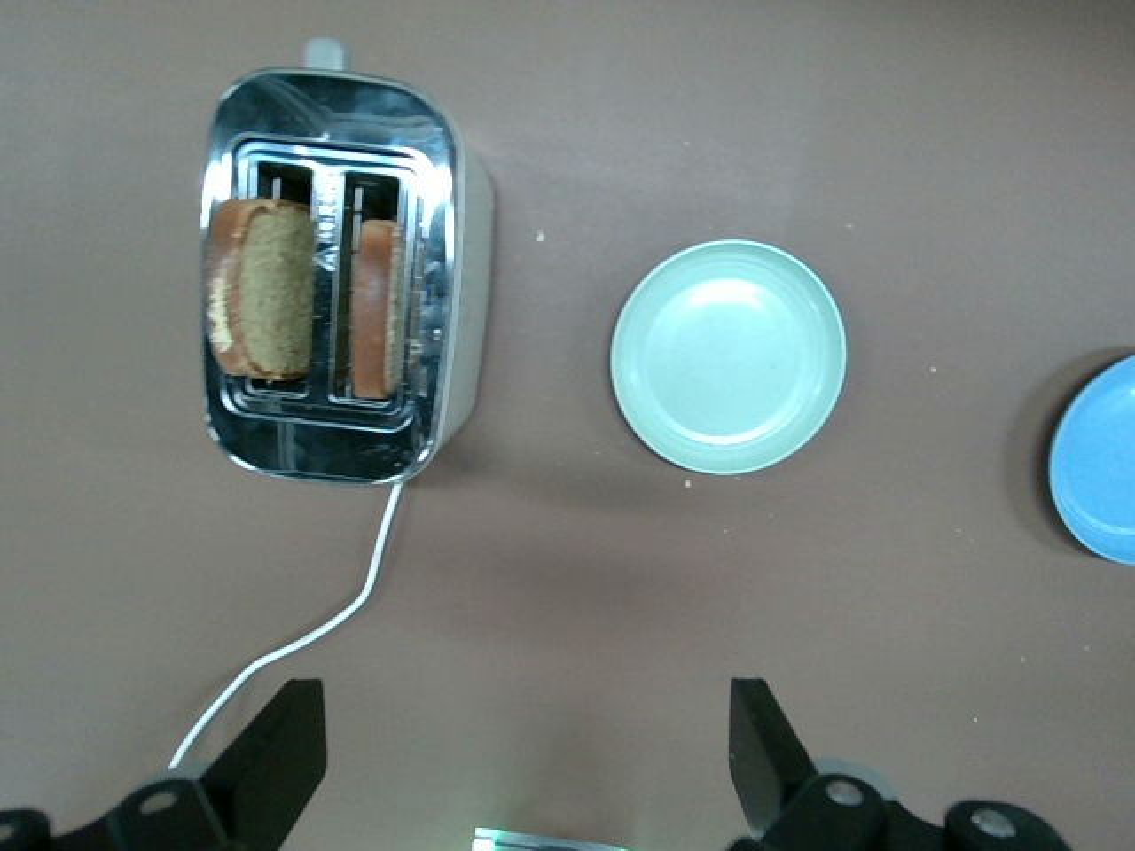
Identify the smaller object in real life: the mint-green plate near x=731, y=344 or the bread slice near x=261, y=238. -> bread slice
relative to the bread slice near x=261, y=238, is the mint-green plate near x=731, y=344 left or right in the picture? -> right
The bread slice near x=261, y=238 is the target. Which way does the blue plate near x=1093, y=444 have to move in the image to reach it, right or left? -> left
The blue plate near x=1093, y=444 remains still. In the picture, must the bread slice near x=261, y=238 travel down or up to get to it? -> down
